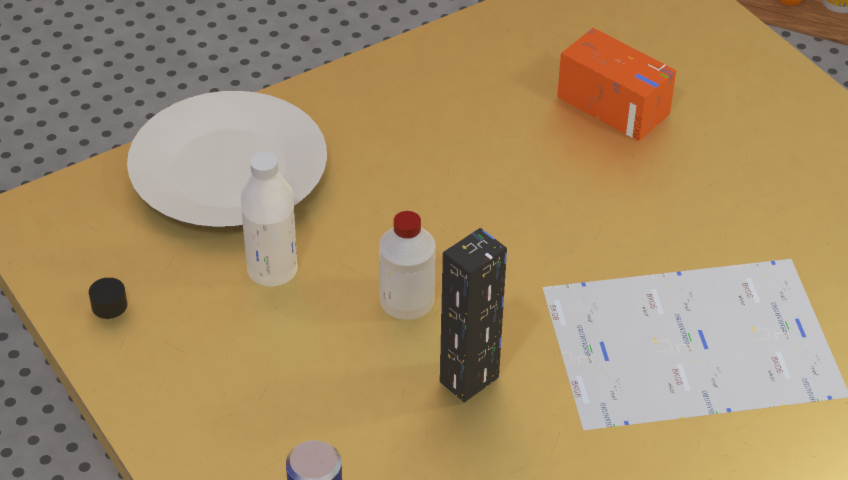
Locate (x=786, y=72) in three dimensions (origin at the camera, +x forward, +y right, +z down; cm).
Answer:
(225.3, 47.3, -21.9)

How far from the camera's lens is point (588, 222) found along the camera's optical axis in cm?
205.6

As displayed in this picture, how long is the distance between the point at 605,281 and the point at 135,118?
1.411m

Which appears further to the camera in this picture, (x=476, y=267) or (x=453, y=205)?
(x=453, y=205)

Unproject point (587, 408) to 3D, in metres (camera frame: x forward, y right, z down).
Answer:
(1.858, 0.176, 0.181)

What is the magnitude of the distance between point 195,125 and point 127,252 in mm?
221

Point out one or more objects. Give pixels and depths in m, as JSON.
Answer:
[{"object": "cylinder", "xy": [108, 298], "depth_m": 1.929}, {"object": "bottle", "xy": [407, 268], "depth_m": 1.885}]

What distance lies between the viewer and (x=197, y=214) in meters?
2.040

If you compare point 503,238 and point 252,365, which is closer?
point 252,365

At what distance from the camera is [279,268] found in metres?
1.961

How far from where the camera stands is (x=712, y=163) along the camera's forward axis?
2130mm

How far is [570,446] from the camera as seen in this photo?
5.978 ft

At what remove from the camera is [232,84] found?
10.596 ft

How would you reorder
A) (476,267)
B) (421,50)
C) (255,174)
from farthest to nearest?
1. (421,50)
2. (255,174)
3. (476,267)

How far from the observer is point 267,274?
196.5 cm

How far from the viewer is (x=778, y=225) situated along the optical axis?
2055 millimetres

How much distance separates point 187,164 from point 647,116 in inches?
22.46

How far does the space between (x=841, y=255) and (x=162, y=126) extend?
32.99 inches
